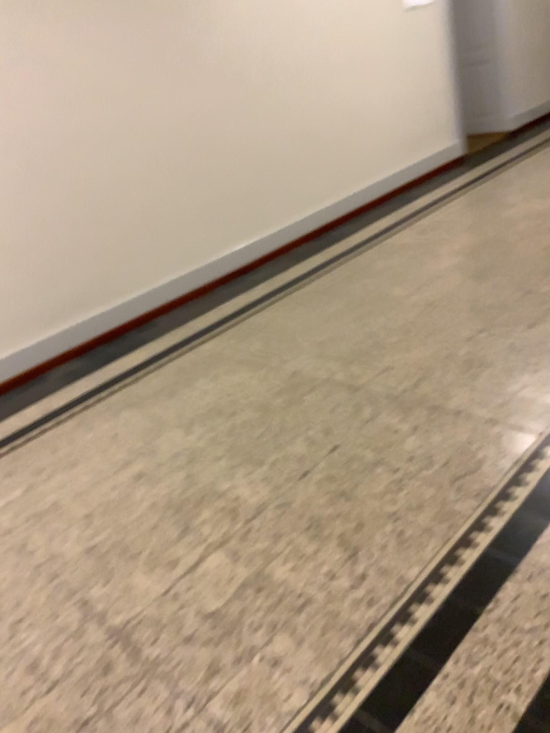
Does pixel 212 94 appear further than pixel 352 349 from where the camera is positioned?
Yes

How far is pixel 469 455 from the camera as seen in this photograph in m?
2.14

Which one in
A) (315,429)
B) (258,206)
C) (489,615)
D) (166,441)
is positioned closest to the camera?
(489,615)

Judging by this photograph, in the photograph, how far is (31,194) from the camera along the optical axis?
3580 mm

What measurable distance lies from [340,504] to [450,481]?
0.37m

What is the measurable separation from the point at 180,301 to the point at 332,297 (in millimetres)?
1209

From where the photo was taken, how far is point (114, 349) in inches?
152

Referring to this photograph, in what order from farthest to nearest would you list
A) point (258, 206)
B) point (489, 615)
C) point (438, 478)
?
point (258, 206)
point (438, 478)
point (489, 615)

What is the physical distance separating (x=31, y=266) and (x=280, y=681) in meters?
2.92

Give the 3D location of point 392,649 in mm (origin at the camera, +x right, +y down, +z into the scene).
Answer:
(294, 722, 1521)

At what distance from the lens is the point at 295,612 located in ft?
5.56

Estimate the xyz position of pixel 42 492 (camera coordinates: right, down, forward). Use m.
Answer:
(-0.96, 0.56, 2.57)

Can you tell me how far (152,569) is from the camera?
198cm

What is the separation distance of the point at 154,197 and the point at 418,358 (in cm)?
227

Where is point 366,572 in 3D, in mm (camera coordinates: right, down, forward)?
(268, 616, 1767)

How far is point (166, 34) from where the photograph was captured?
3984mm

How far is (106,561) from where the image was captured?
207cm

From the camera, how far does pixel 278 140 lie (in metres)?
4.78

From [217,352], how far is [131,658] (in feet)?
6.46

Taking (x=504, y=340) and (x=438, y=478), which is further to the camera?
(x=504, y=340)

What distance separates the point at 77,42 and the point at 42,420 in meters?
2.22

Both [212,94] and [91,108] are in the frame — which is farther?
[212,94]

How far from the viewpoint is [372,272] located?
13.3ft
